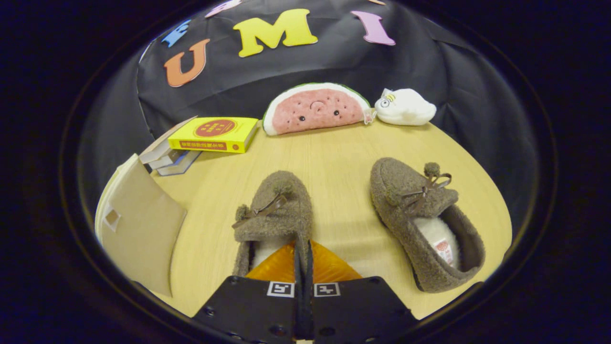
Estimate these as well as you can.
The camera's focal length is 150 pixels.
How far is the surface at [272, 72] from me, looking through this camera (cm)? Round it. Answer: 52 centimetres
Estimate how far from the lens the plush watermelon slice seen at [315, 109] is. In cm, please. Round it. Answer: 36 centimetres
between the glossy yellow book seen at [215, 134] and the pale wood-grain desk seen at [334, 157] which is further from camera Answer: the glossy yellow book
